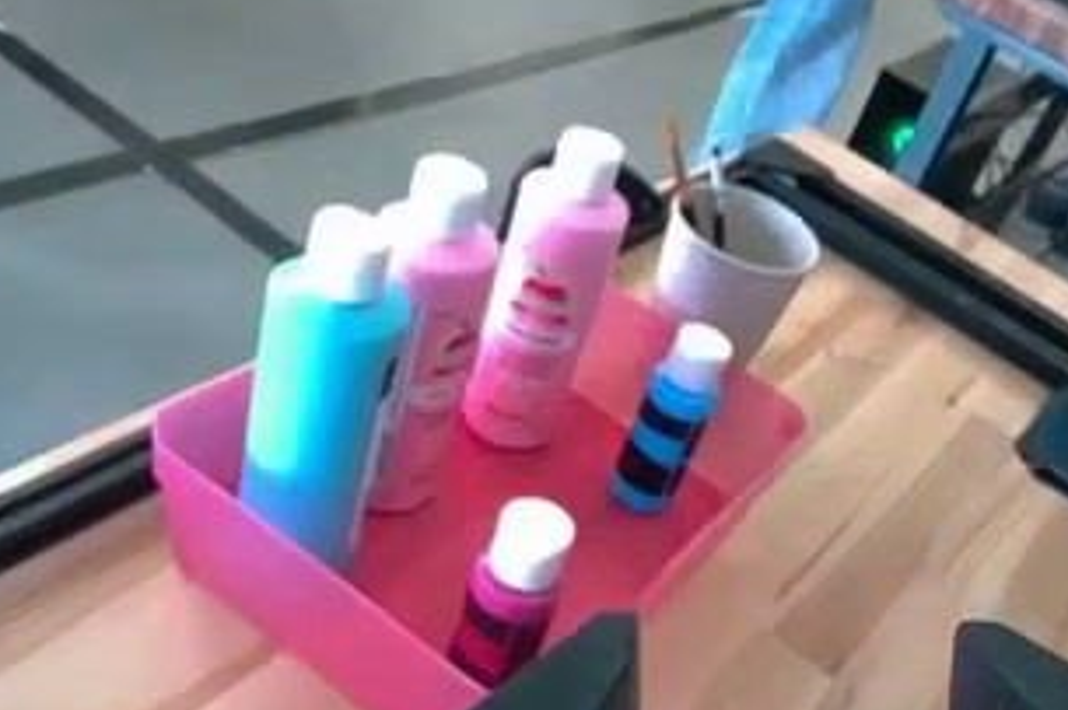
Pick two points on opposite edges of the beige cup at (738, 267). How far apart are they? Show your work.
True span ≈ 7.2 cm
Edges: (669, 221), (785, 299)
Span in the image = √((785 - 669)² + (299 - 221)²) = 140 px
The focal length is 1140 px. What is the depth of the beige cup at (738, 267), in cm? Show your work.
Distance from the camera = focal length × true span / span in the image = 1140 × 7.2 / 140 = 58.6 cm
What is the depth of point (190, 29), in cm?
254.7
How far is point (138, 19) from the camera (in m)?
2.508
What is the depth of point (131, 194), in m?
2.038
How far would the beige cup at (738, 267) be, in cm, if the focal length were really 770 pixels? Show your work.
Distance from the camera = focal length × true span / span in the image = 770 × 7.2 / 140 = 39.6 cm
